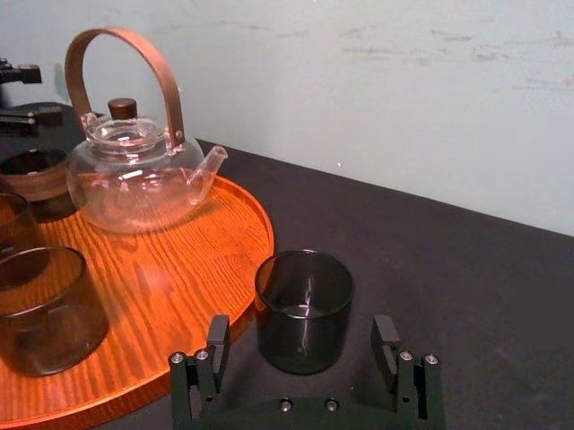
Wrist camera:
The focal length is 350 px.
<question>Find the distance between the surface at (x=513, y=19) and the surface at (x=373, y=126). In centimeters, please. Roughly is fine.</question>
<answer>Approx. 17 centimeters</answer>
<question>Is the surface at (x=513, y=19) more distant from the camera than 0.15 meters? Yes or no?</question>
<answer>Yes</answer>
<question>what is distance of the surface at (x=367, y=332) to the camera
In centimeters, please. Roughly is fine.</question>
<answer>Approx. 27 centimeters</answer>
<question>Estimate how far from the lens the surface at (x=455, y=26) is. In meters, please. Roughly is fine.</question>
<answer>Approx. 0.36 meters</answer>
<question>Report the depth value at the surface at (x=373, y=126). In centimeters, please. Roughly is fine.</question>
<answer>Approx. 45 centimeters</answer>
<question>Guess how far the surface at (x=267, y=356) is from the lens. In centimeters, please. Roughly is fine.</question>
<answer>Approx. 25 centimeters</answer>
